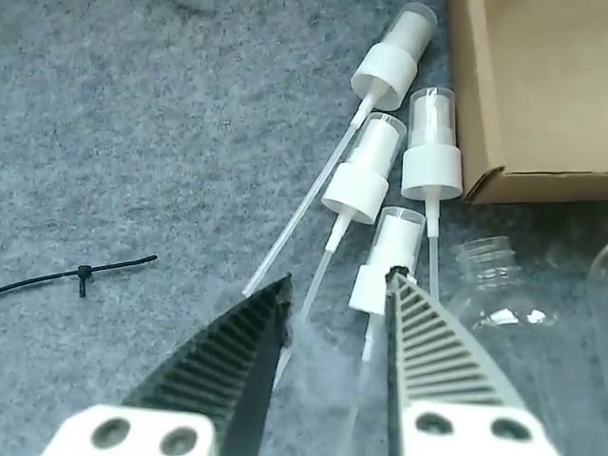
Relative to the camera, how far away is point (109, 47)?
215mm

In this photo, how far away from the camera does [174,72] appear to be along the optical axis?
20.6cm

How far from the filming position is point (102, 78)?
212 mm

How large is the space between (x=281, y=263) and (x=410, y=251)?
2.12 inches

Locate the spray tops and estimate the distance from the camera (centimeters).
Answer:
(380,162), 16.7 centimeters

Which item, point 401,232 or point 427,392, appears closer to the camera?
point 427,392

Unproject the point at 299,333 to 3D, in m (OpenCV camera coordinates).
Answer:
(-0.002, 0.043, 0.174)

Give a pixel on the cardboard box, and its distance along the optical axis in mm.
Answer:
[532, 85], 177 mm

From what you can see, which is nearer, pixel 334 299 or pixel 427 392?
pixel 427 392

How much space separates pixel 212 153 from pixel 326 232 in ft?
0.21

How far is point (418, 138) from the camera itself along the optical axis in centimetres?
16.8

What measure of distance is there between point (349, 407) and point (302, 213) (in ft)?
0.26

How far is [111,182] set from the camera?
20.1cm

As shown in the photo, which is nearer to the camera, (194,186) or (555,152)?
(555,152)

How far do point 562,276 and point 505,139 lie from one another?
2.28 inches

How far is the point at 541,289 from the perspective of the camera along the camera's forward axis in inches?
6.47

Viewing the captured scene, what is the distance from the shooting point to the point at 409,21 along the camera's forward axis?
0.578ft

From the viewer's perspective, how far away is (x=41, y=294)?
19.6cm

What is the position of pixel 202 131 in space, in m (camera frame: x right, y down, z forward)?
(-0.047, -0.044, 0.198)
